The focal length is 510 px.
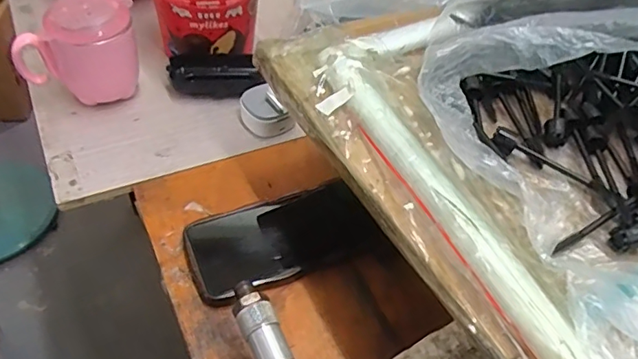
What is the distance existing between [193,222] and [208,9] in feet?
0.75

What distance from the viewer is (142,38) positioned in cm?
63.3

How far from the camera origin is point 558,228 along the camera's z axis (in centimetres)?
27.7

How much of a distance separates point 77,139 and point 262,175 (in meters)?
0.19

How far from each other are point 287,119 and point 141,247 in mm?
899

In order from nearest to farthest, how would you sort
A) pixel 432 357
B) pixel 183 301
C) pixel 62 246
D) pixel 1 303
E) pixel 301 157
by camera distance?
pixel 432 357 < pixel 183 301 < pixel 301 157 < pixel 1 303 < pixel 62 246

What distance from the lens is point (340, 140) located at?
1.097ft

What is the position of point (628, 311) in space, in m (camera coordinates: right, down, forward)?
(0.143, 0.061, 0.236)

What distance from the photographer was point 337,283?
0.41 meters

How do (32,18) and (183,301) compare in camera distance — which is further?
(32,18)

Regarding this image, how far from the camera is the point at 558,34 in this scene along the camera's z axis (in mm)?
289

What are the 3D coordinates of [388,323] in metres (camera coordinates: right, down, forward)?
(0.054, 0.112, 0.396)

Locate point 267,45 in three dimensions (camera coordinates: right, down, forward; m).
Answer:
(-0.040, -0.105, 0.398)

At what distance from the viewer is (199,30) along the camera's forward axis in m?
0.54

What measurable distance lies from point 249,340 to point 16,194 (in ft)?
3.92

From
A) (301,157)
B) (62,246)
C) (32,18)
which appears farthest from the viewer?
(62,246)

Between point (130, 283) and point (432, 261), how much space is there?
111.1 centimetres

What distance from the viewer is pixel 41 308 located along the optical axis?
3.745ft

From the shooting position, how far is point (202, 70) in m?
0.57

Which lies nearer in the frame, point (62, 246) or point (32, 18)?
point (32, 18)

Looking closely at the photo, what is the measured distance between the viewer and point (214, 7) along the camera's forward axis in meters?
0.52

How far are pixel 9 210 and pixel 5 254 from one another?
0.12m
